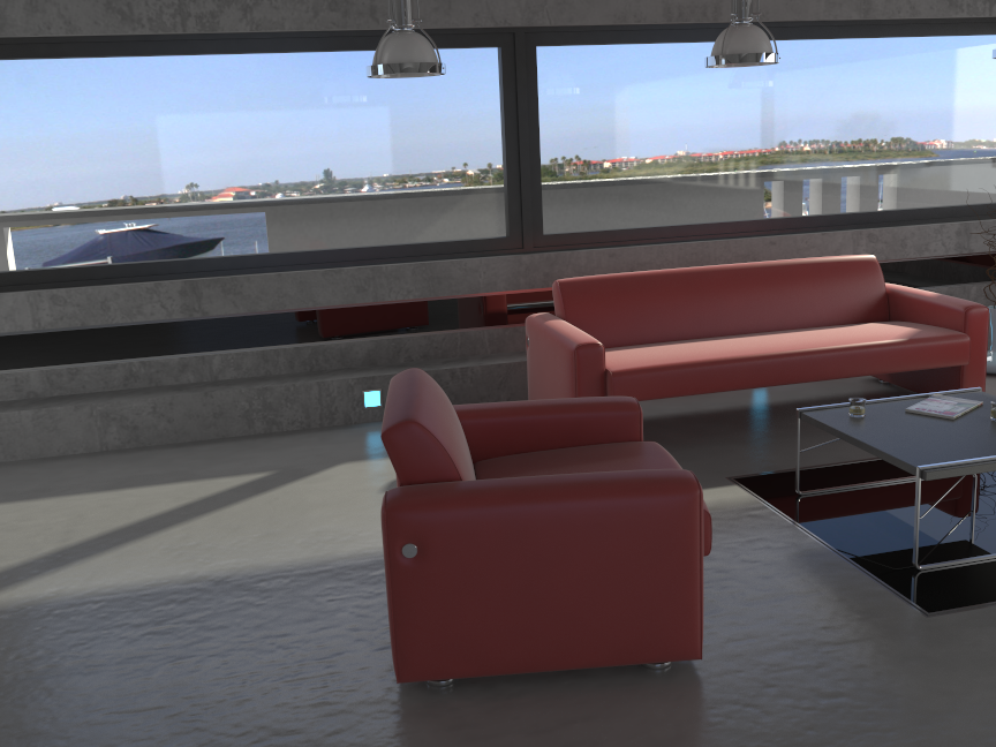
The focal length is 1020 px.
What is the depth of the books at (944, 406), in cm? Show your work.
Edges: (906, 410), (982, 402)
True span ≈ 36.3 cm
Span in the image = √((982 - 906)² + (410 - 402)²) = 76 px
Distance = focal length · true span / span in the image = 1020 · 36.3 / 76 = 487.2 cm
